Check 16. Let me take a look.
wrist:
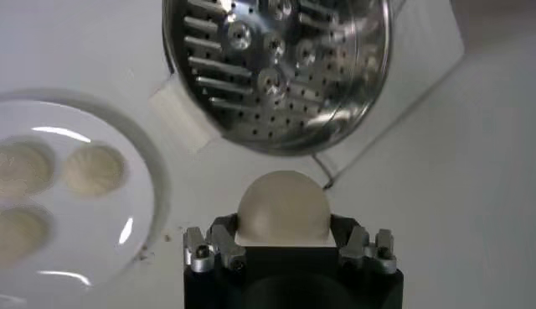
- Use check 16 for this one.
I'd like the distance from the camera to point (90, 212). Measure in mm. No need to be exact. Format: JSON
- {"estimate_mm": 470}
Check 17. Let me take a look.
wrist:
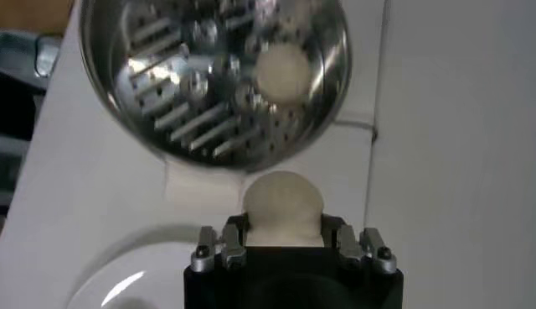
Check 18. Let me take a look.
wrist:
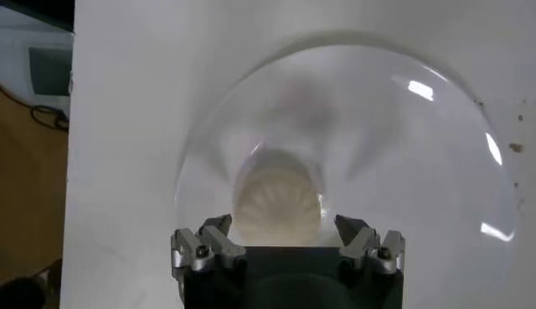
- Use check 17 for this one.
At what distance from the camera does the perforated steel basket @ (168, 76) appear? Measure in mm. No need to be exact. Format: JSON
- {"estimate_mm": 350}
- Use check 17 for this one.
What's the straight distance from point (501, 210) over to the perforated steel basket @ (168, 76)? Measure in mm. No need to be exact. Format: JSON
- {"estimate_mm": 745}
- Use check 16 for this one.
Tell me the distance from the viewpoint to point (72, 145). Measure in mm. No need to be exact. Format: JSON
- {"estimate_mm": 441}
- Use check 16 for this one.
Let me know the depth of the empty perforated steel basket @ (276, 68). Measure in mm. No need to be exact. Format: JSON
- {"estimate_mm": 390}
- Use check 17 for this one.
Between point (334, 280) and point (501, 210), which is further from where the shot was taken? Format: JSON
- {"estimate": "point (501, 210)"}
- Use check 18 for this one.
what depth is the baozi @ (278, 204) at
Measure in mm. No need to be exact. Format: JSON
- {"estimate_mm": 268}
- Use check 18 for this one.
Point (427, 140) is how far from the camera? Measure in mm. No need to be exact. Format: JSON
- {"estimate_mm": 260}
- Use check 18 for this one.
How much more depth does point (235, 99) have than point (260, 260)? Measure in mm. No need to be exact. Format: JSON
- {"estimate_mm": 89}
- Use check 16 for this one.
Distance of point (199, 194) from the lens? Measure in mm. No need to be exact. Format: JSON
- {"estimate_mm": 541}
